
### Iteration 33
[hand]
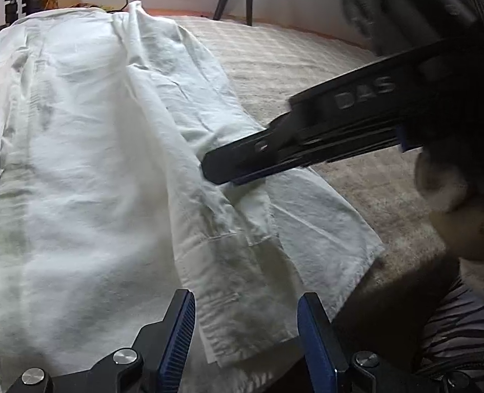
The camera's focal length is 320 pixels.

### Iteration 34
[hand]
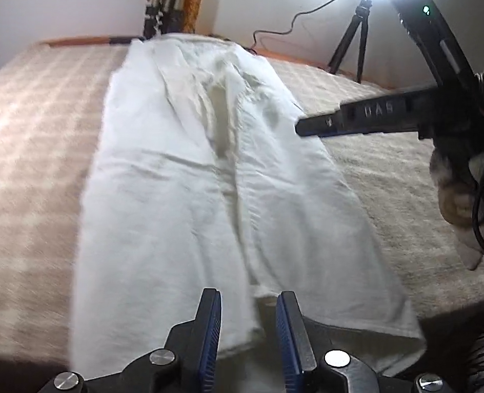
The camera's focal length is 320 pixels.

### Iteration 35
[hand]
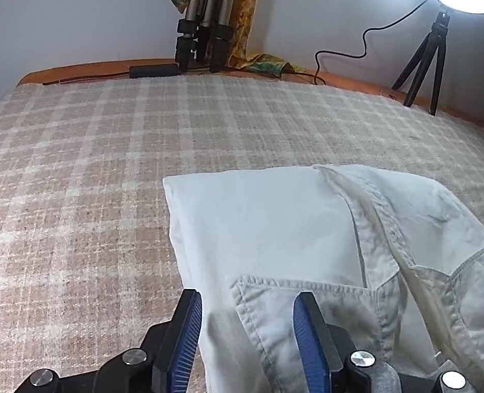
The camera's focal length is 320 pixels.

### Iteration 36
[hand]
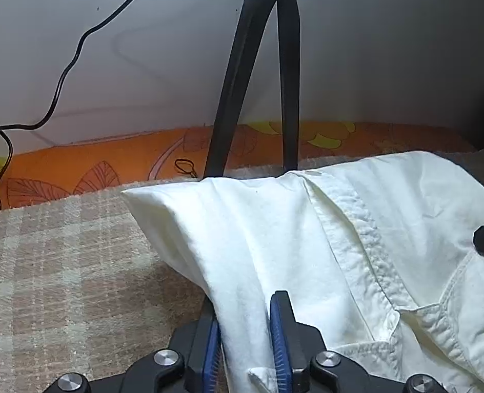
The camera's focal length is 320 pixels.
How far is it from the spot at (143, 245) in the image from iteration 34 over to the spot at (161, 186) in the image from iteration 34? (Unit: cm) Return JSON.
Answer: {"result_cm": 5.9}
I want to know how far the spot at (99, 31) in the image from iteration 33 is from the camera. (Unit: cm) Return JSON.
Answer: {"result_cm": 38.1}
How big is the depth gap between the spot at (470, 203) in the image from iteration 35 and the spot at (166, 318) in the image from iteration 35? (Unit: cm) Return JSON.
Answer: {"result_cm": 14.9}
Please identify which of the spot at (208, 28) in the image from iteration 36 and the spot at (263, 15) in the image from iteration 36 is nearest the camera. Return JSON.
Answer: {"result": "spot at (263, 15) in the image from iteration 36"}
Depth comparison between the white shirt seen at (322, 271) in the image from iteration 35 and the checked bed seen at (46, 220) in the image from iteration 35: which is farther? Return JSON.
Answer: {"result": "checked bed"}
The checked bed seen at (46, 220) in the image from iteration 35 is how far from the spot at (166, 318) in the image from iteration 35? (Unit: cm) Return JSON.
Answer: {"result_cm": 12.0}
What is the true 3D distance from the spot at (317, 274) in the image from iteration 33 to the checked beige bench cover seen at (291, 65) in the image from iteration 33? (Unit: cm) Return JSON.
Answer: {"result_cm": 35.9}
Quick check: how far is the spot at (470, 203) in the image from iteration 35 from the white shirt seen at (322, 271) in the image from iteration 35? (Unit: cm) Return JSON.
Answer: {"result_cm": 29.9}
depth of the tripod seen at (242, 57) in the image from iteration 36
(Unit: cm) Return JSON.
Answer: {"result_cm": 20.0}
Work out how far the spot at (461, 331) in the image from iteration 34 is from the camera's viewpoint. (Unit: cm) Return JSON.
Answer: {"result_cm": 23.3}
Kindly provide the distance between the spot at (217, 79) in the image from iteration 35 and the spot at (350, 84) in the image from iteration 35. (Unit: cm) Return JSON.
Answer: {"result_cm": 25.9}
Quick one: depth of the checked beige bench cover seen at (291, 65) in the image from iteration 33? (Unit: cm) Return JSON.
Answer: {"result_cm": 44.9}
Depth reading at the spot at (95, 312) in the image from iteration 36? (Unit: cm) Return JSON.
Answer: {"result_cm": 15.5}
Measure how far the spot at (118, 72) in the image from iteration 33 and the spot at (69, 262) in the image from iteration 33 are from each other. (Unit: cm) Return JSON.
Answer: {"result_cm": 23.6}
